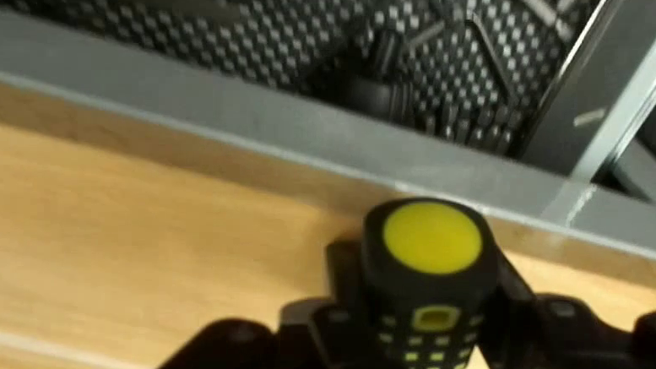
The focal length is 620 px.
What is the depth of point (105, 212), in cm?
15.1
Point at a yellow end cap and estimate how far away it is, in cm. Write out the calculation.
Pixel: (431, 235)
Opposite edges: (382, 238), (481, 238)
Apparent size = 481 - 382 = 99 px
True size: about 2.3 cm
Distance = focal length * true size / apparent size = 620 * 2.3 / 99 = 14.4 cm
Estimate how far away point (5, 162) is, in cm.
14.2
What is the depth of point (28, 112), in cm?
14.4
